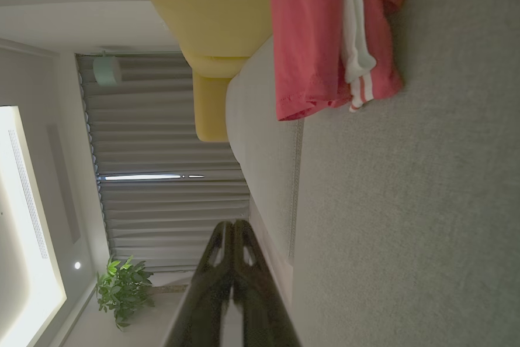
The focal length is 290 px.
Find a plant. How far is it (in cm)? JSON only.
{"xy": [124, 283], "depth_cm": 337.7}
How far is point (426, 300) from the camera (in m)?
0.155
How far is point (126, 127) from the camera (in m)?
3.582
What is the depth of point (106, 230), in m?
4.013
